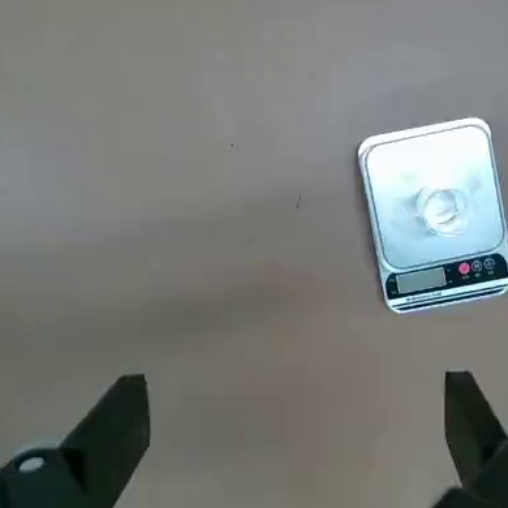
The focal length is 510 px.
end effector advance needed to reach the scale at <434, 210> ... 40 centimeters.
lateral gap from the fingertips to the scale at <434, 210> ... Right 12 centimeters.
